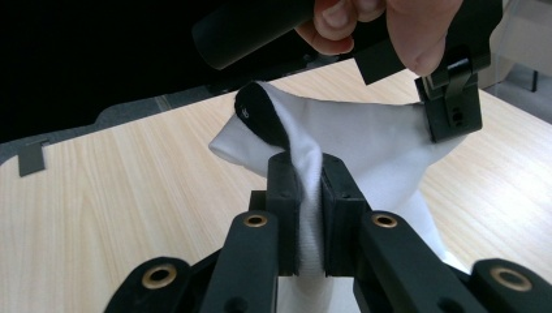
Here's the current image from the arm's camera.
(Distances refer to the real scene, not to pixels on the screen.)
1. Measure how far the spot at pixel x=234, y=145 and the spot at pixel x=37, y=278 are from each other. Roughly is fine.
Approximately 20 cm
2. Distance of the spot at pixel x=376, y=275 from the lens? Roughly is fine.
Approximately 6 cm
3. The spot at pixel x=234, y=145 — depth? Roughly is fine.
Approximately 13 cm
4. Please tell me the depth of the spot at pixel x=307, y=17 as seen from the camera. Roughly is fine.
Approximately 12 cm
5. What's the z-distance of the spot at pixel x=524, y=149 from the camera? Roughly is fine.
Approximately 33 cm
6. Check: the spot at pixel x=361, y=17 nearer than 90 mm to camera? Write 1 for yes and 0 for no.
0
